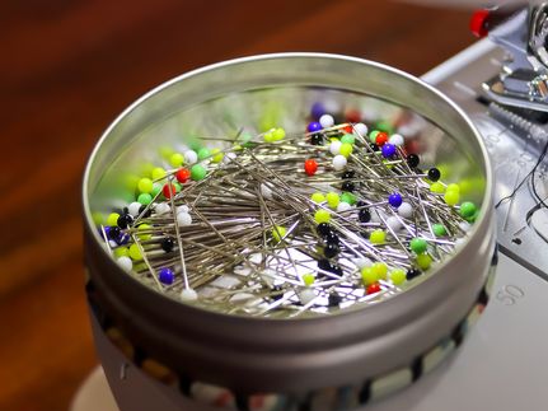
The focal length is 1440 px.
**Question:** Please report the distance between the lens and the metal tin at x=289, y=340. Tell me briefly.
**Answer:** The depth of the metal tin at x=289, y=340 is 27.1 cm.

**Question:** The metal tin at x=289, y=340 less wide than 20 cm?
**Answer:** yes

